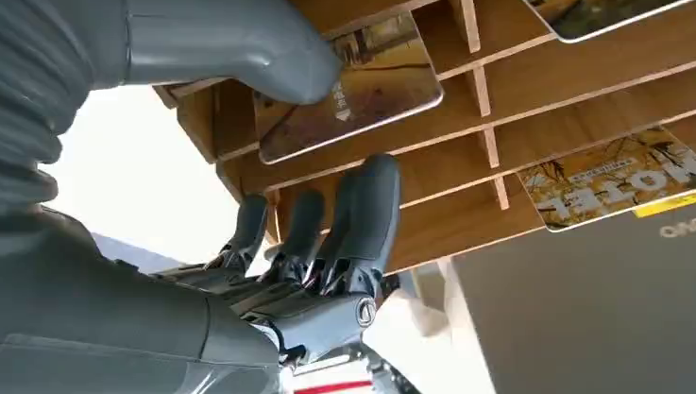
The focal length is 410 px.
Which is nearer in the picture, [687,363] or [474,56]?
[474,56]

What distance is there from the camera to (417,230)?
199mm

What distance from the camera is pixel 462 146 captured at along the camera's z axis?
176 millimetres

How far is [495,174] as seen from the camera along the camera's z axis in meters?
0.17

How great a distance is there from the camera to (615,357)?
260 millimetres

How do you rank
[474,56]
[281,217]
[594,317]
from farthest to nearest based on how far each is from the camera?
[594,317] > [281,217] > [474,56]

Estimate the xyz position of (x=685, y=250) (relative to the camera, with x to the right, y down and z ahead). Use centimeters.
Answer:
(23.0, 3.7, 28.1)

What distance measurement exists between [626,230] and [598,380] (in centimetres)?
11.4

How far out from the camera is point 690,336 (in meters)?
0.25

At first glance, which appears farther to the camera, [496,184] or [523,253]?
[523,253]

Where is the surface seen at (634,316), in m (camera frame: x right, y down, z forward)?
(0.188, 0.079, 0.269)

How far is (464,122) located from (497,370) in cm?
20.4

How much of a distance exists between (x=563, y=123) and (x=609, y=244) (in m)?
0.19

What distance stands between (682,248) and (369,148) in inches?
10.16

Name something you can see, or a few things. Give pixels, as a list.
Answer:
- card [365,88]

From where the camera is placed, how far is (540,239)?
32.6 centimetres

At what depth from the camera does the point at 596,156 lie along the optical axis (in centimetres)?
15.4

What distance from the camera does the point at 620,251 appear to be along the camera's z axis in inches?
11.67
